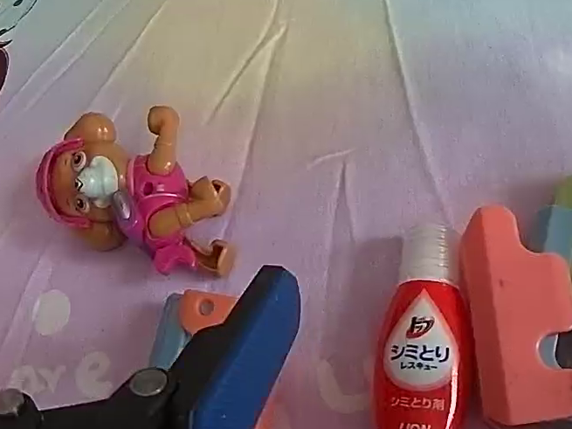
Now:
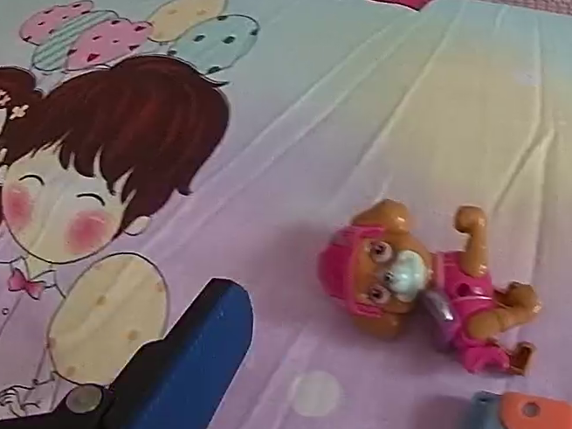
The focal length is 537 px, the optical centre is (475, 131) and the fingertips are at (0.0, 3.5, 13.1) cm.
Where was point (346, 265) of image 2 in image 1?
[52, 179]
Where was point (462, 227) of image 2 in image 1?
[153, 127]
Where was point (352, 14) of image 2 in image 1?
out of view
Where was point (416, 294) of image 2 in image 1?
[109, 199]
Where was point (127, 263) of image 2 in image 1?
out of view
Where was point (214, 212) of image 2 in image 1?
out of view
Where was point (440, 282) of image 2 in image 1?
[130, 184]
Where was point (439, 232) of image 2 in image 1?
[144, 138]
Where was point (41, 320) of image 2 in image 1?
out of view
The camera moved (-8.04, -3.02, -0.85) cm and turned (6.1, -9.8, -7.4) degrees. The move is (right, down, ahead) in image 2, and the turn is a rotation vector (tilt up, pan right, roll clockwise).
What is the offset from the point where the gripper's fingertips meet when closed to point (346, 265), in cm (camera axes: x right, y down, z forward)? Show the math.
In image 1: (52, 179)
Lens distortion: too large to triangulate
Depth by eye ≈ 17.5 cm
Right of the camera ≈ -4.4 cm
Down from the camera ≈ 4.5 cm
Offset = (right, down, depth) - fingertips = (-4.4, 4.5, 17.5) - (0.0, 3.5, 13.1) = (-4.4, 1.0, 4.4) cm
Is that point where the fingertips would close? no
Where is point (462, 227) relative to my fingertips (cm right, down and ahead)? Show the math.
In image 1: (153, 127)
Lens distortion: too large to triangulate
Depth by eye ≈ 19.3 cm
Right of the camera = (x - centre x) * depth / focal length = (462 - 475) * 19.3 / 537 = -0.5 cm
Down from the camera = (y - centre y) * depth / focal length = (227 - 131) * 19.3 / 537 = 3.5 cm
Offset = (right, down, depth) - fingertips = (-0.5, 3.5, 19.3) - (0.0, 3.5, 13.1) = (-0.5, 0.0, 6.2) cm
Is that point where the fingertips would close? no
